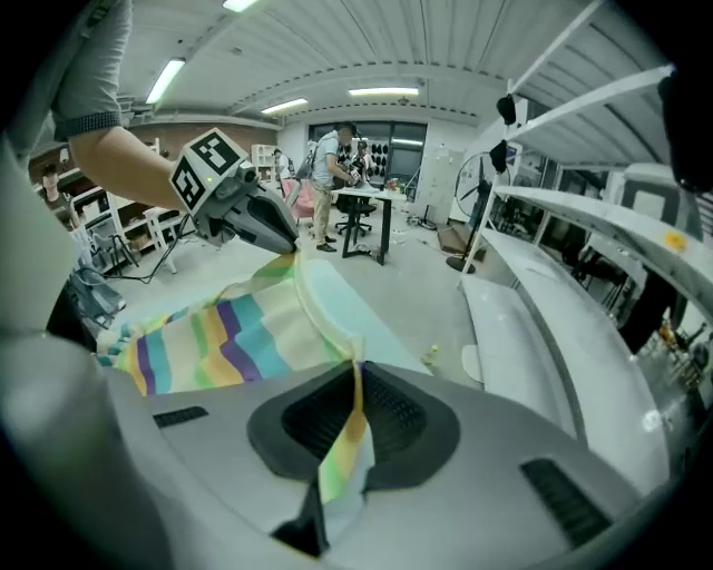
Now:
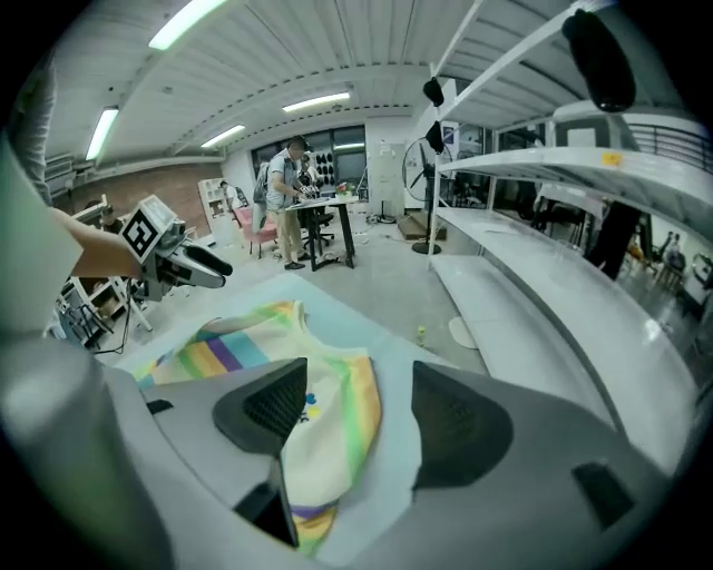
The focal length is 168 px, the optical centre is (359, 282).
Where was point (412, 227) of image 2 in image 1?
[452, 240]
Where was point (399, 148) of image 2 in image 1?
[457, 156]
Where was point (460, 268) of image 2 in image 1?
[489, 295]
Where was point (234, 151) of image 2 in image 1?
[292, 123]
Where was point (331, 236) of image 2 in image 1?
[368, 227]
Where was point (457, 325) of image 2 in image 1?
[470, 353]
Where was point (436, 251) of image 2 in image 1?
[470, 270]
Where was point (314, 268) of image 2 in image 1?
[345, 255]
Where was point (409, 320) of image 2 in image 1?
[424, 333]
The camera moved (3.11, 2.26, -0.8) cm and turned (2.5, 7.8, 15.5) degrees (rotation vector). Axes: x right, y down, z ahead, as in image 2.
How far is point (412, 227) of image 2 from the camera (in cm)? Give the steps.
Match in image 1: (452, 240)
Lens distortion: too large to triangulate
Depth ≈ 284.1 cm
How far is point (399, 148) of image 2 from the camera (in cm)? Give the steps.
Match in image 1: (457, 156)
Lens distortion: too large to triangulate
Depth ≈ 319.2 cm
